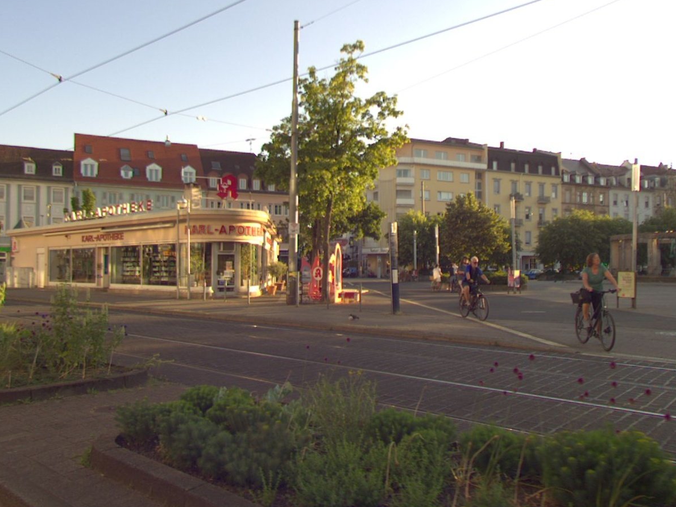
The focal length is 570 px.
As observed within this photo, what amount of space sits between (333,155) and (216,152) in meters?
58.8

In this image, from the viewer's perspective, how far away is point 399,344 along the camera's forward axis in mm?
11330

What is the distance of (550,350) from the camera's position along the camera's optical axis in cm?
988

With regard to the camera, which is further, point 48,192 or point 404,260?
point 48,192

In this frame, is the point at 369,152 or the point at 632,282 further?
the point at 632,282

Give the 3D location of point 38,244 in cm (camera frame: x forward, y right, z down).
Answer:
(3766, -1991, -59)

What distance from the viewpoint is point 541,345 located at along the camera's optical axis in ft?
37.3

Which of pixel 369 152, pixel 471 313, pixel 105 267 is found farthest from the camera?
pixel 105 267

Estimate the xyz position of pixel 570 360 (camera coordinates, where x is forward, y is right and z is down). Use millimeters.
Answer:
(9276, 3793, 1698)

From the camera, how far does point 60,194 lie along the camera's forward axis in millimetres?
65035

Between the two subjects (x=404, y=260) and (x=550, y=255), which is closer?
(x=404, y=260)

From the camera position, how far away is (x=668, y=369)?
8.31m

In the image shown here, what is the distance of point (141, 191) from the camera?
2700 inches

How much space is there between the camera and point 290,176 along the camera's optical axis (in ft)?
71.4

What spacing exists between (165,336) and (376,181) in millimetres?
14519

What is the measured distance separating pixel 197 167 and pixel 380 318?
204 ft

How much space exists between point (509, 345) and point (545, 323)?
230 inches

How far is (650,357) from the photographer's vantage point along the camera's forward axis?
9949 millimetres

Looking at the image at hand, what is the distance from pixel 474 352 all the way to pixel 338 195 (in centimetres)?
1490

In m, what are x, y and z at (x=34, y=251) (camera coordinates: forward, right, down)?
(38.14, -20.42, -0.14)

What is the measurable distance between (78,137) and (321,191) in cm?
6019

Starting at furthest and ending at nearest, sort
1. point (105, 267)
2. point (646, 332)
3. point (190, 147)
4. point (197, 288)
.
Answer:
1. point (190, 147)
2. point (105, 267)
3. point (197, 288)
4. point (646, 332)

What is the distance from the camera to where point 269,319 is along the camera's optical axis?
17.1 meters
